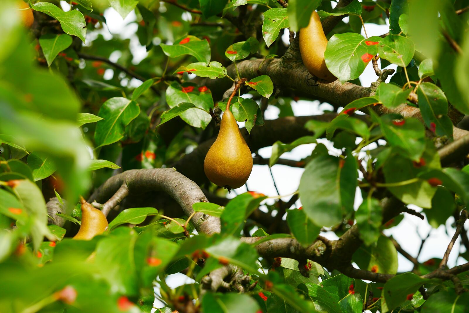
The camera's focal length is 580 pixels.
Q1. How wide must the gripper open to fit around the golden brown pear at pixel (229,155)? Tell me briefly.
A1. About 6.2 cm across.

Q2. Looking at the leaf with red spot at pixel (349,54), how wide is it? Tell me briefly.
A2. About 6.0 cm.

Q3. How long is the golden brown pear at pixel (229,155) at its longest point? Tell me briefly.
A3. Somewhere around 10.5 cm.

